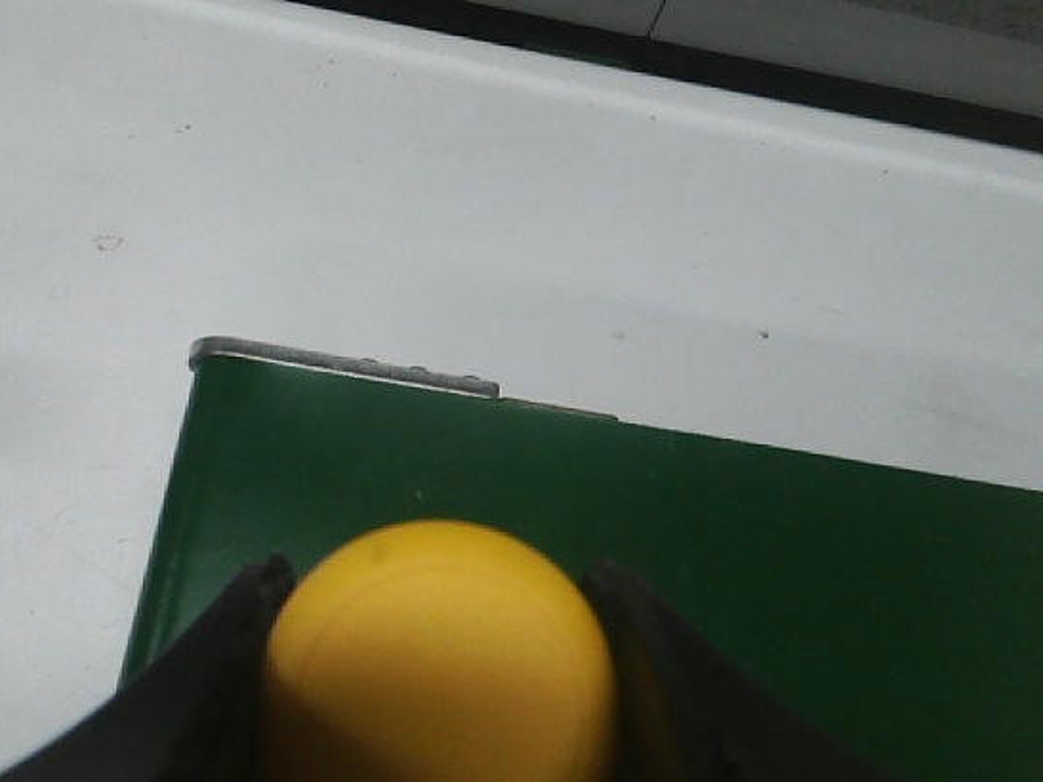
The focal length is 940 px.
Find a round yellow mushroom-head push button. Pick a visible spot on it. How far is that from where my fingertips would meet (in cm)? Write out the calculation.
Where the fingertips would meet: pixel (431, 686), depth ≈ 11.6 cm
Round yellow mushroom-head push button: pixel (439, 735), depth ≈ 9.3 cm
Forward = object depth - fingertip depth = 9.3 - 11.6 = -2.3 cm
Right of the fingertips ≈ 0.1 cm
Down from the fingertips ≈ -0.2 cm
Distance = √(forward² + right² + down²) = √((-2.3)² + 0.1² + (-0.2)²) = 2.3 cm
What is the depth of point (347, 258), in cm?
33.7
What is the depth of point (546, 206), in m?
0.356
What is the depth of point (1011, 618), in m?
0.247
